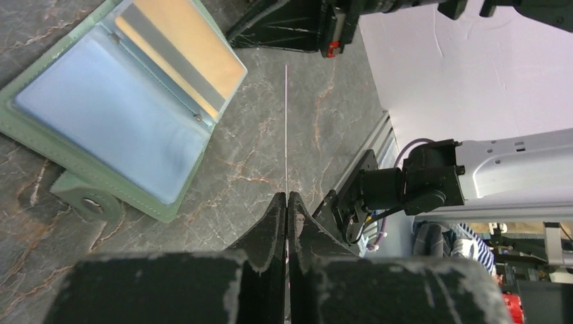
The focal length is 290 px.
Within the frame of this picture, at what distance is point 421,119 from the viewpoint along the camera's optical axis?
676 millimetres

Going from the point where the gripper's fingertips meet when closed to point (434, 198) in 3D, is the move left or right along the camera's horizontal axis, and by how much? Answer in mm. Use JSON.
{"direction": "right", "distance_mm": 184}

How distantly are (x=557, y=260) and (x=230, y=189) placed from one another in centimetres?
95.4

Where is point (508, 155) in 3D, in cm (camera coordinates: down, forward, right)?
(-0.9, 33.5, 25.2)

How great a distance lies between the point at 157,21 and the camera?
18.6cm

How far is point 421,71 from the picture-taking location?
63.1cm

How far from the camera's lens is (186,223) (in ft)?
0.671

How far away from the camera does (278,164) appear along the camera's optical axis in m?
0.303

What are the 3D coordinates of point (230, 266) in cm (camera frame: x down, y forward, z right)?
(1.2, 3.3, -0.7)

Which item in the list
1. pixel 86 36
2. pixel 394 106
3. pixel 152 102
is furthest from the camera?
pixel 394 106

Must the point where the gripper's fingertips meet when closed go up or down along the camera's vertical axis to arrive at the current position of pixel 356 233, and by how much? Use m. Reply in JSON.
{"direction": "down", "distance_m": 0.083}

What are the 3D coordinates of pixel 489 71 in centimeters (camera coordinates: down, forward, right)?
(-18.2, 57.8, 39.6)

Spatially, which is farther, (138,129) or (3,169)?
(138,129)

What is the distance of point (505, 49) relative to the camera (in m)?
0.552

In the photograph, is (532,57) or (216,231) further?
(532,57)

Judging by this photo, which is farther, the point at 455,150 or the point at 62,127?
the point at 455,150

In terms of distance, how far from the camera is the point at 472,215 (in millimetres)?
741

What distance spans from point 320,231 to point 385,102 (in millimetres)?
658

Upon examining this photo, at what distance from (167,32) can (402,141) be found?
2.095ft

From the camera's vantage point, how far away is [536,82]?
0.553 m

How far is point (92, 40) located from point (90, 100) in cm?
3.5

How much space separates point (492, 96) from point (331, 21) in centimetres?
53.6

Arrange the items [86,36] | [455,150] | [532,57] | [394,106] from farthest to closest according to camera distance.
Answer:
[394,106] > [532,57] > [455,150] > [86,36]

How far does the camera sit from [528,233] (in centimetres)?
111.8

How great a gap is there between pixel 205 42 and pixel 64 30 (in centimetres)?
8.5

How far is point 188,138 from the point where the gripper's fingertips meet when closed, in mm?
97

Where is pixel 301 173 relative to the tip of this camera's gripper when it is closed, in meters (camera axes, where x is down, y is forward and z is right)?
(-0.006, 0.189, 0.014)
